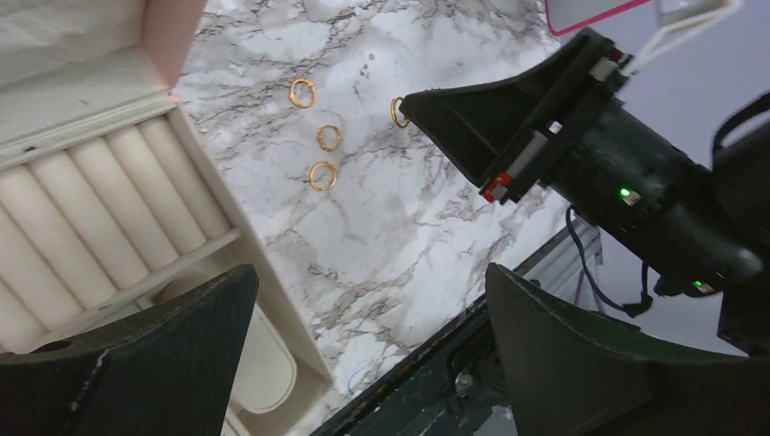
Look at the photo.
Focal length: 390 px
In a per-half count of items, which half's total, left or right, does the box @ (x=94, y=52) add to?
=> left
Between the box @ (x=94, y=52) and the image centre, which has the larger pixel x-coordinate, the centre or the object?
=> the centre
